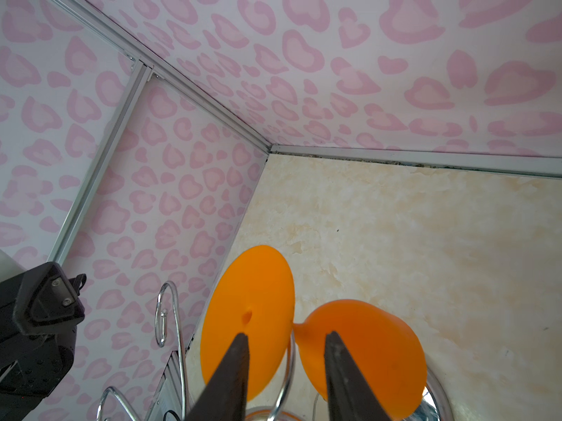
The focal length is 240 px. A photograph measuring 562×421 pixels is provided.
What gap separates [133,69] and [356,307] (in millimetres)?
681

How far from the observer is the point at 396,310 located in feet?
1.220

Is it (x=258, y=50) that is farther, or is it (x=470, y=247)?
(x=258, y=50)

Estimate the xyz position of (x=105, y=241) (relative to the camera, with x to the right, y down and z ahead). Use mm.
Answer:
(-462, 76, 625)

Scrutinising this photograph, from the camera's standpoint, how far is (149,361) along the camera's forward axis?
2.520ft

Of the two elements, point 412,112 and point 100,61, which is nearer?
point 412,112

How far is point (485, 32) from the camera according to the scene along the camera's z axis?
0.223 metres

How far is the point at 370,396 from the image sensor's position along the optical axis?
63 mm

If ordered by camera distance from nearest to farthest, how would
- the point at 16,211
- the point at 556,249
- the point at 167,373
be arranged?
the point at 556,249, the point at 16,211, the point at 167,373

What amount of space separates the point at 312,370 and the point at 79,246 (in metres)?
0.683

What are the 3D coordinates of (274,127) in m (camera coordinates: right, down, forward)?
(-0.017, -0.221, 0.670)

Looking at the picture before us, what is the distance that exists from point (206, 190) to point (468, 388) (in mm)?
715

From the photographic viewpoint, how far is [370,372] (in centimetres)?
15.2

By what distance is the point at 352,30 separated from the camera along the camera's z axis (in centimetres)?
28.5

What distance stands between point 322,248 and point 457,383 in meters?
0.284

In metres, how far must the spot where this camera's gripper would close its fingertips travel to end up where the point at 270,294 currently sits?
0.029

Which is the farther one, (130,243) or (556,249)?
(130,243)

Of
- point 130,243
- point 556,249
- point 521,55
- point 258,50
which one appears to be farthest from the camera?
point 130,243

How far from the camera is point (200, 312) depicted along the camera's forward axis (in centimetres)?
83.7

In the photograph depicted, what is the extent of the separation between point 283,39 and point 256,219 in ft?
1.480

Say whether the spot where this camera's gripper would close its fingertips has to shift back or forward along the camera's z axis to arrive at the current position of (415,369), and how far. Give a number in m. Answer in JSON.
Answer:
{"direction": "forward", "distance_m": 0.072}

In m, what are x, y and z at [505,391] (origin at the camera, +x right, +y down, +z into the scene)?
(0.259, 0.196, 0.267)

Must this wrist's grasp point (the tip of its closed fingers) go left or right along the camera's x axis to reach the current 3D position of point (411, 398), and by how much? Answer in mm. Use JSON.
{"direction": "right", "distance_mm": 91}

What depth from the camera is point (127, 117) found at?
568 mm

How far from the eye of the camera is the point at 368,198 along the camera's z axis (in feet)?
1.545

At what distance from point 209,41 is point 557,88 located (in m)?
0.491

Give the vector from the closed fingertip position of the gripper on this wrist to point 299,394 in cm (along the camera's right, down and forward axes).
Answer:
(3.5, 27.2, 34.6)
